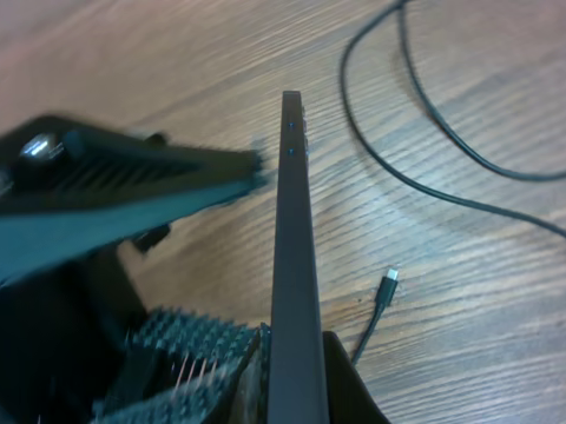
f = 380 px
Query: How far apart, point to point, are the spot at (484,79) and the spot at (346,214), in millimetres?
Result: Roughly 157 mm
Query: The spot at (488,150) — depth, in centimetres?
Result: Roughly 28.7 cm
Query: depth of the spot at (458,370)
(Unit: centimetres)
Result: Roughly 26.6 cm
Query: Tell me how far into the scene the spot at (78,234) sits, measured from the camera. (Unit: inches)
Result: Roughly 3.4 in
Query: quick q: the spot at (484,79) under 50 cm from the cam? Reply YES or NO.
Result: YES
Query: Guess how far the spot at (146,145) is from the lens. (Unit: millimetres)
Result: Roughly 105 mm
